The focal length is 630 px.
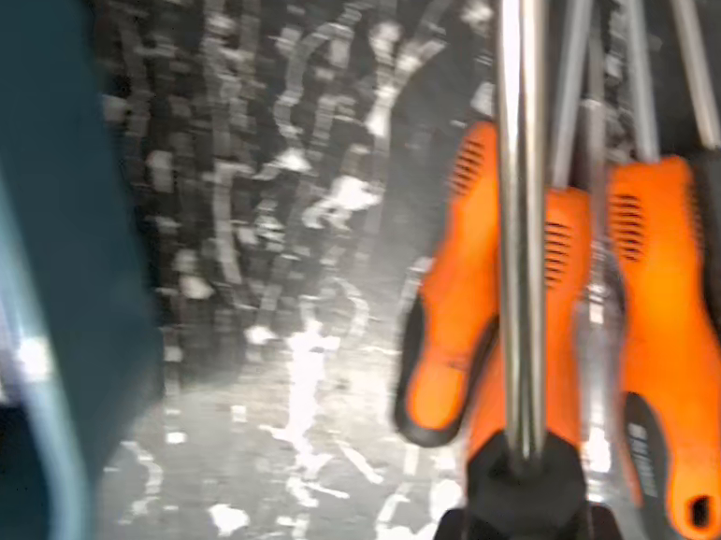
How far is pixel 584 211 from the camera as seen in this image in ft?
0.505

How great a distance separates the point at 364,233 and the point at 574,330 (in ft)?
0.219

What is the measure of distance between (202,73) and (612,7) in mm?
116

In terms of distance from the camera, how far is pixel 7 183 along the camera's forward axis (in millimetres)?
142

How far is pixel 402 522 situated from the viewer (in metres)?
0.216

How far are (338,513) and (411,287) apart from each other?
7.7 cm

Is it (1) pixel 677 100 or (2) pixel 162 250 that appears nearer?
(1) pixel 677 100

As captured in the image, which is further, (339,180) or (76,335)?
(339,180)

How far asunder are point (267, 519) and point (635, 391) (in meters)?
0.131

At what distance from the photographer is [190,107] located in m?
0.195

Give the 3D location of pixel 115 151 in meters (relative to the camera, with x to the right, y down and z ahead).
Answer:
(-0.067, -0.034, 0.207)

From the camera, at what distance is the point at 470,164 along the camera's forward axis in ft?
0.525

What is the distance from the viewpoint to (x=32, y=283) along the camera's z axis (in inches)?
5.75

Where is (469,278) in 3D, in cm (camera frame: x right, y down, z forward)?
(2.9, 0.2, 16.4)

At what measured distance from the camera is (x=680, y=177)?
140 millimetres

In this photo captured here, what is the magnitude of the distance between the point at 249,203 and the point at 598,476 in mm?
129

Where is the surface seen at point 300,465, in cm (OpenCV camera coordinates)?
(-1.5, 5.6, 22.1)

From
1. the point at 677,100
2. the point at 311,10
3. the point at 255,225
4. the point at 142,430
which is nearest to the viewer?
the point at 677,100

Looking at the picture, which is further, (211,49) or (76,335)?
(211,49)

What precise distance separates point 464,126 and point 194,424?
125 millimetres

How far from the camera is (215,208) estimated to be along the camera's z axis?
203 mm

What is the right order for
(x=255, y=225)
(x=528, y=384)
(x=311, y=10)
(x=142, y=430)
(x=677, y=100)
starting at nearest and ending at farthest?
(x=528, y=384), (x=677, y=100), (x=311, y=10), (x=255, y=225), (x=142, y=430)

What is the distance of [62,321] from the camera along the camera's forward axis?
0.155 m
